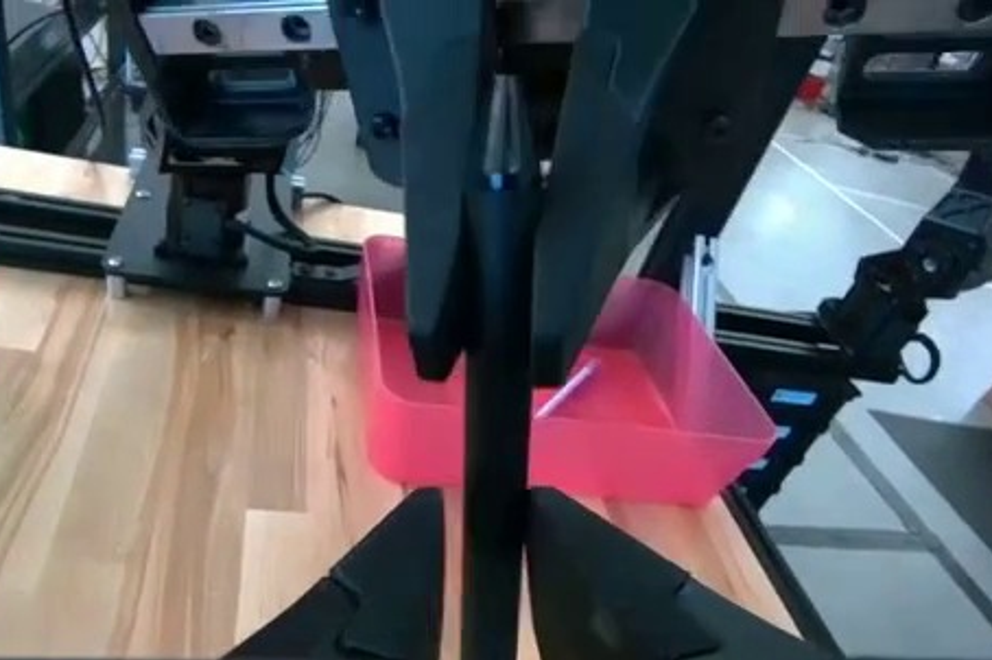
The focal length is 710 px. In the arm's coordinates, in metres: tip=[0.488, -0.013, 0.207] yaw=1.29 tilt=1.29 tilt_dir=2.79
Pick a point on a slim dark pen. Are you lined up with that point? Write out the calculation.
Slim dark pen: at (488, 374)
Where the gripper would land if it went straight down: (496, 523)
Gap right in the picture ≈ -0.007 m
Gap up in the picture ≈ 0.004 m
Picture right, in the arm's axes = (cos(yaw), sin(yaw)) = (cos(1.29), sin(1.29)) = (0.277, 0.961)
Picture up, in the arm's axes = (-sin(yaw), cos(yaw)) = (-0.961, 0.277)
Move = gap right × picture right + gap up × picture up = -0.007 × (0.277, 0.961) + 0.004 × (-0.961, 0.277) = (-0.006, -0.006) m
New position = tip + move = (0.488, -0.013) + (-0.006, -0.006) = (0.482, -0.019) m
Distance to move = √((-0.006)² + (-0.006)²) = 0.008 m
Lined up (within 0.02 m)? 0.008 < 0.02, so yes
